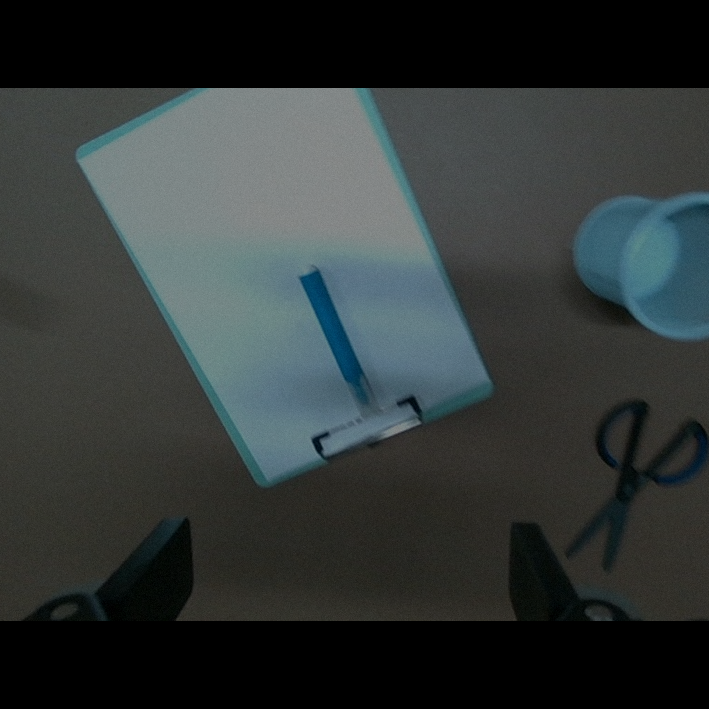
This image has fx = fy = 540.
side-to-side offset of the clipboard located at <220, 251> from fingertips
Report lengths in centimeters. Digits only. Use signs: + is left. +12.0
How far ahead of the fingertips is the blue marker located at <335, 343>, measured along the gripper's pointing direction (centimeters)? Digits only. 27.1
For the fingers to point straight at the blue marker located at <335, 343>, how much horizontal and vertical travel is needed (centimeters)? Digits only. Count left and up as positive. (+3.1, +2.4)
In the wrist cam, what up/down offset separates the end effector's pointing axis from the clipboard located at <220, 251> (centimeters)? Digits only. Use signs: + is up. +9.7
